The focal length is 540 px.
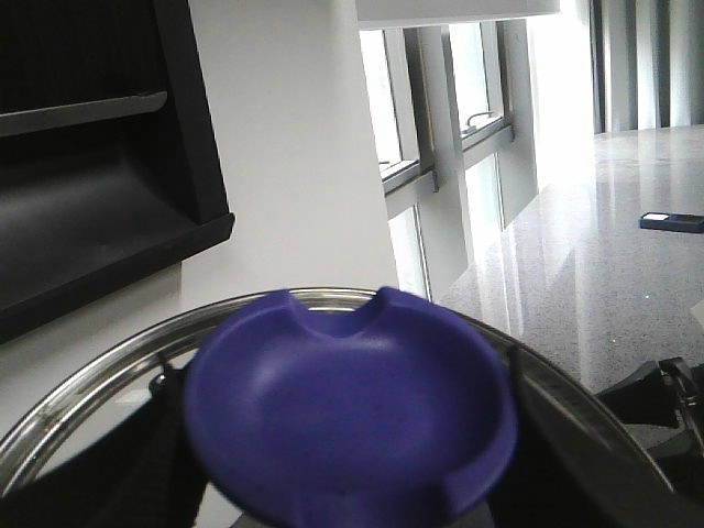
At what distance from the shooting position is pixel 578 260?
1.070 m

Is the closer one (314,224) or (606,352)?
(314,224)

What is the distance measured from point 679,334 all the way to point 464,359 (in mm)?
807

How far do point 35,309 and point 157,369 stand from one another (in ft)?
0.685

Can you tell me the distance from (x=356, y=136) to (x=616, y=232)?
0.725 m

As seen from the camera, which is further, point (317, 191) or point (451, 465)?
point (317, 191)

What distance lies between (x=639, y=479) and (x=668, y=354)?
768 mm

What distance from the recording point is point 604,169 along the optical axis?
1752mm

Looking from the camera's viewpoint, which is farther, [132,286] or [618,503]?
[132,286]

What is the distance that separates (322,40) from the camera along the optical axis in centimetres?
66.7

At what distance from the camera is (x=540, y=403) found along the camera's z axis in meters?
0.084

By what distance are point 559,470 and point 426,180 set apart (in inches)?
67.94

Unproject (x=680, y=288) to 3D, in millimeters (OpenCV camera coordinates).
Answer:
(533, 80, 885)

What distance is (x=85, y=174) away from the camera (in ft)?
1.321

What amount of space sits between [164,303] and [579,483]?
477 millimetres

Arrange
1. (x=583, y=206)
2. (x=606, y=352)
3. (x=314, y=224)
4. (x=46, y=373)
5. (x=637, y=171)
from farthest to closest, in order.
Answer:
(x=637, y=171)
(x=583, y=206)
(x=606, y=352)
(x=314, y=224)
(x=46, y=373)

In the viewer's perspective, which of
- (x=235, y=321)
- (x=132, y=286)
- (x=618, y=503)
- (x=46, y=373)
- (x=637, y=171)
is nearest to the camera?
(x=618, y=503)

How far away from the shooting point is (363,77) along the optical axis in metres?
0.751

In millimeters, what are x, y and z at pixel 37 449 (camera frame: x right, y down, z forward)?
(-84, 56, 145)

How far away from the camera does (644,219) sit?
1171mm

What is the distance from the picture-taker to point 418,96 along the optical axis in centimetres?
171.3

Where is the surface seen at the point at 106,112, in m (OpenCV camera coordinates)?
(-0.164, -0.084, 0.361)

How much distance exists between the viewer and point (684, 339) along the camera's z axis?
750 millimetres
